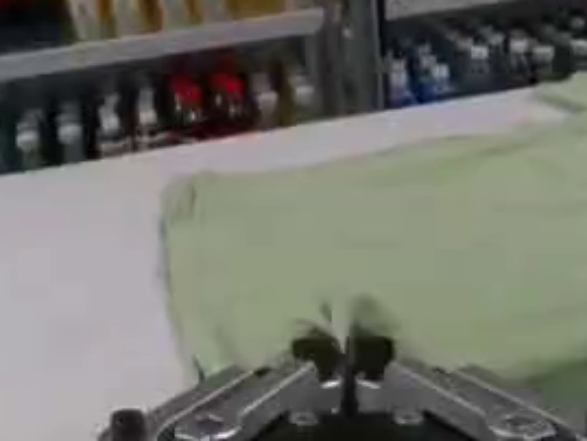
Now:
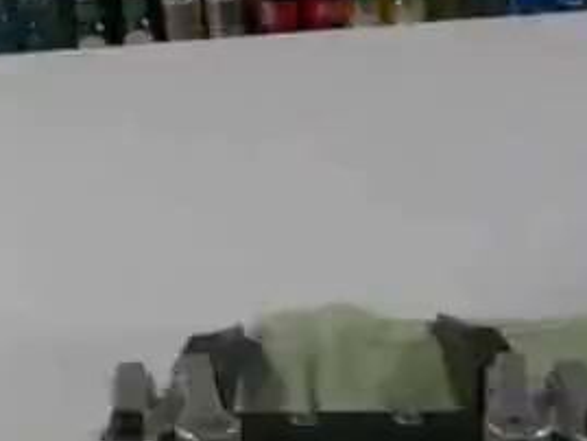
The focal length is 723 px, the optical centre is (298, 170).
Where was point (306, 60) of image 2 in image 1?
[202, 157]
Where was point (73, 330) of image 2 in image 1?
[54, 317]
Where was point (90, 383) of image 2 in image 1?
[68, 339]
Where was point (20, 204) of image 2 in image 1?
[11, 259]
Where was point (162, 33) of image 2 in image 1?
hidden
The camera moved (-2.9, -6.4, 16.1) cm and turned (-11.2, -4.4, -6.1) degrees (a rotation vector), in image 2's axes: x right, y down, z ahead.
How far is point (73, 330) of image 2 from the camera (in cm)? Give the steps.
Match in image 1: (54, 317)
Lens distortion: small
Corrected for the turn = (54, 317) rotated by (11.2, 4.4, 6.1) degrees = (112, 150)
Disparity in y = 150 - 330 = -180 px
Pixels from centre = 150 - 170 = -20 px
Depth = (focal length * move down - pixels from centre * move ahead) / disparity = (723 * (-6.4) - (-20) * 16.1) / (-180) = (-4627.2 - (-322)) / (-180) = -4305.2 / (-180) = 23.9 cm
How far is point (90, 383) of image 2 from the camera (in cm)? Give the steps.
Match in image 1: (68, 339)
Lens distortion: small
Corrected for the turn = (68, 339) rotated by (11.2, 4.4, 6.1) degrees = (124, 172)
Disparity in y = 172 - 383 = -211 px
Pixels from centre = 172 - 170 = 2 px
Depth = (focal length * move down - pixels from centre * move ahead) / disparity = (723 * (-6.4) - 2 * 16.1) / (-211) = (-4627.2 - 32.2) / (-211) = -4659.4 / (-211) = 22.1 cm
